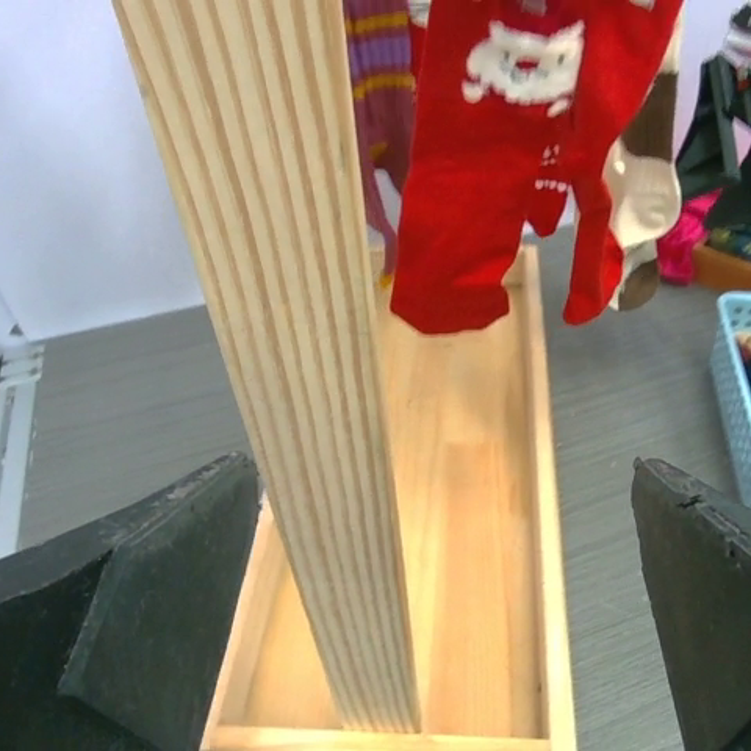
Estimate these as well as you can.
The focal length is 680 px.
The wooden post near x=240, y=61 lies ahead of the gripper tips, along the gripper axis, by 6.9 cm.
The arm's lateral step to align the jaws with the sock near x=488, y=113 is 2.1 cm to the right.
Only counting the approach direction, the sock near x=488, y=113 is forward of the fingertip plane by 25.3 cm.
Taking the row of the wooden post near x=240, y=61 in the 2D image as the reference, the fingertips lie below it.
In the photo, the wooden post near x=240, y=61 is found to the left of the gripper.
